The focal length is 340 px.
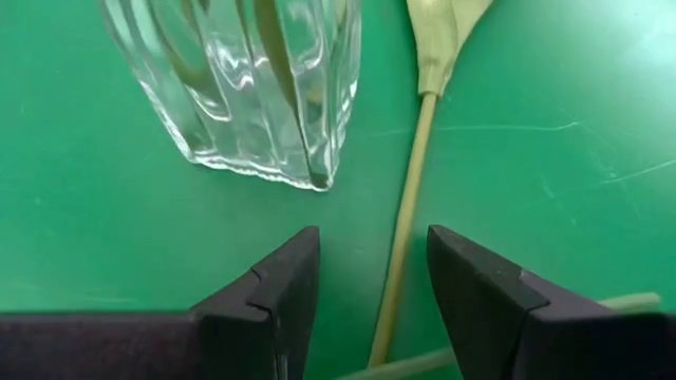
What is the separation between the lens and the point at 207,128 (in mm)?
102

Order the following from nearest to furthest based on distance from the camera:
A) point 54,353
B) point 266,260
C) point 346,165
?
point 54,353 < point 266,260 < point 346,165

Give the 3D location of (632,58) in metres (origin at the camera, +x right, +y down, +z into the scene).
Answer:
(0.126, -0.055, 0.145)

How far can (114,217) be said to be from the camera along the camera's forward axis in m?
0.12

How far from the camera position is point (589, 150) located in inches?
5.12

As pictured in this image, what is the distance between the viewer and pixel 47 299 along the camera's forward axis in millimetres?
106

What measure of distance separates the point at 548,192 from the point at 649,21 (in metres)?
0.10

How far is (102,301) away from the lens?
10.6cm

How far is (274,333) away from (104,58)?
0.13 metres

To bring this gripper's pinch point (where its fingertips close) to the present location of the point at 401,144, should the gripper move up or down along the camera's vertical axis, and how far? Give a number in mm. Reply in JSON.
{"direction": "up", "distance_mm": 35}

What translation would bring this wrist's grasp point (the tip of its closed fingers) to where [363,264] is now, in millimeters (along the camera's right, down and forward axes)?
(-2, 7, 4)

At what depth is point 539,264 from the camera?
0.12m

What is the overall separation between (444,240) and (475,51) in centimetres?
9.2

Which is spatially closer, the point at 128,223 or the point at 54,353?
the point at 54,353

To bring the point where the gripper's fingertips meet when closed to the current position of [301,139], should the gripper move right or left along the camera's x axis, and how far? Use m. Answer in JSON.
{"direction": "left", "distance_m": 0.021}

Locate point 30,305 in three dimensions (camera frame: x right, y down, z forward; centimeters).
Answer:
(-9.5, 3.6, 10.5)

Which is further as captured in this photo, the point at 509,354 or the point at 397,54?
the point at 397,54

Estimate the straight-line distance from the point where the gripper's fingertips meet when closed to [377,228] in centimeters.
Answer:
1.0

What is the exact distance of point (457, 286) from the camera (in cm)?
8.4

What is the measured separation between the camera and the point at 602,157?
0.13 metres

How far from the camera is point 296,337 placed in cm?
8.1

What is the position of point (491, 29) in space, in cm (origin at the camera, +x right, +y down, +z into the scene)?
(6.7, -6.9, 14.8)

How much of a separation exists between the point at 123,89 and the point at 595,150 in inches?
7.22

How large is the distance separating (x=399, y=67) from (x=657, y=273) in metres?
0.12

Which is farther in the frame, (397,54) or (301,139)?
(397,54)

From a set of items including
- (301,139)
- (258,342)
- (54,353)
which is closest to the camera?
(54,353)
